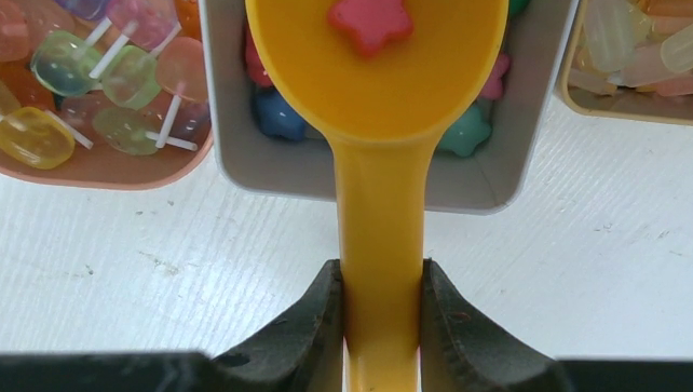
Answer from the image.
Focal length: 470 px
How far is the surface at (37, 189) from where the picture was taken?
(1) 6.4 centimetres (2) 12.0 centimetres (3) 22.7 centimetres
3

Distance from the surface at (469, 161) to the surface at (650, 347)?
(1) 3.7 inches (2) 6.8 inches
2

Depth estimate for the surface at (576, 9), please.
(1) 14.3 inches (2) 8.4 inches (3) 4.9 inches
3

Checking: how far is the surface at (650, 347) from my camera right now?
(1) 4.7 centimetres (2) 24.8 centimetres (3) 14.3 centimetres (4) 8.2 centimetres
2

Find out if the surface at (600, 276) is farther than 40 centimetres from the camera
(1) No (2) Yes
1

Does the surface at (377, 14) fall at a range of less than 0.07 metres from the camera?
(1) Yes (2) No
2

